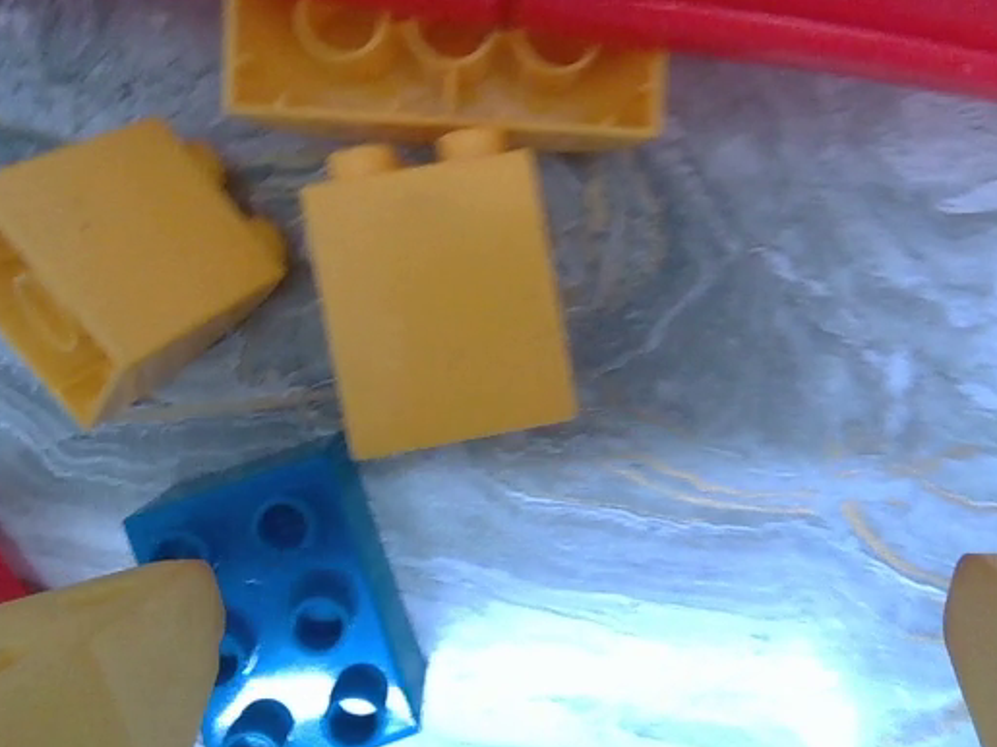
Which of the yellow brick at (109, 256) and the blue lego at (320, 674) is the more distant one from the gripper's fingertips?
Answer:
the yellow brick
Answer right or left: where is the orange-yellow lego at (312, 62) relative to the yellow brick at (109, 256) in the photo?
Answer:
right
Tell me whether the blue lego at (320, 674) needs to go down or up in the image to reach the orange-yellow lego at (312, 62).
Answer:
up
